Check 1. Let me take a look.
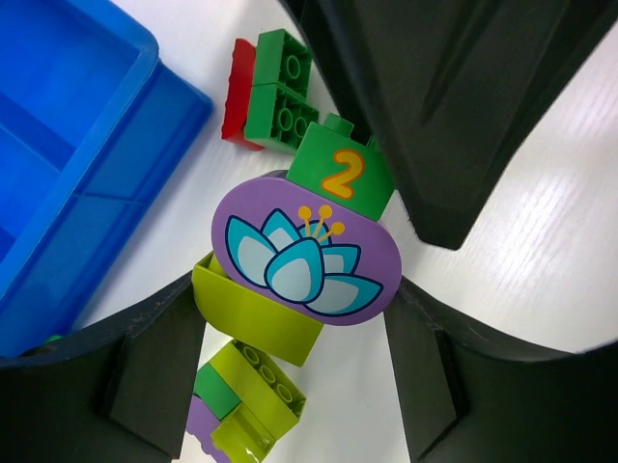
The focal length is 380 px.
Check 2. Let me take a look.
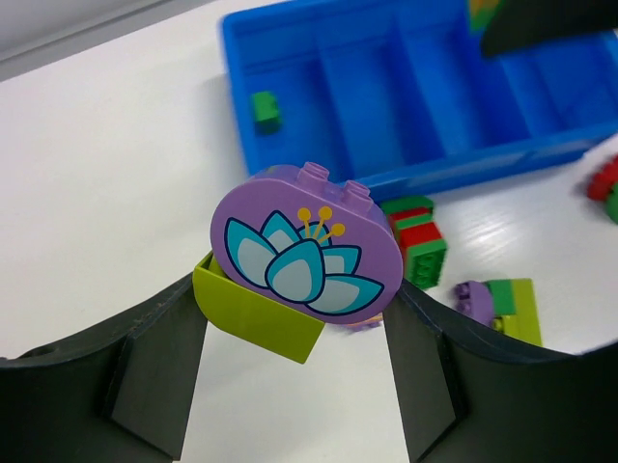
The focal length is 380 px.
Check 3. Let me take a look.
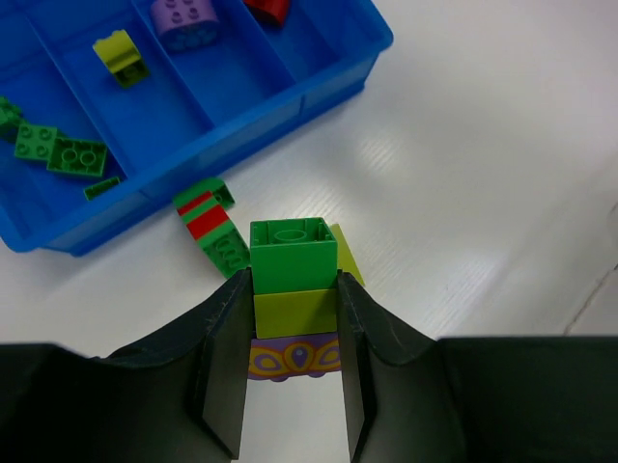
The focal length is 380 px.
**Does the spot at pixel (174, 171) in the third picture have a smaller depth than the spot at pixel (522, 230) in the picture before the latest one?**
Yes

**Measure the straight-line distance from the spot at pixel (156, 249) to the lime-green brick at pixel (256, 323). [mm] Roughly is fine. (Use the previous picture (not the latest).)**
293 mm

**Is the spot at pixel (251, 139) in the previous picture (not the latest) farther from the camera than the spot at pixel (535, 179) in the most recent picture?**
No

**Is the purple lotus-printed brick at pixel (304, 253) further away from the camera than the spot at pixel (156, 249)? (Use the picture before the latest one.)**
No

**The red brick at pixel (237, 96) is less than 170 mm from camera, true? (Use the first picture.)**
No

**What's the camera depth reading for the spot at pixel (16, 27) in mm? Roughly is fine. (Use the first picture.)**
279 mm

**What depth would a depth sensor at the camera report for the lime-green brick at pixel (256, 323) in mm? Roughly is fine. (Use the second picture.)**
128 mm

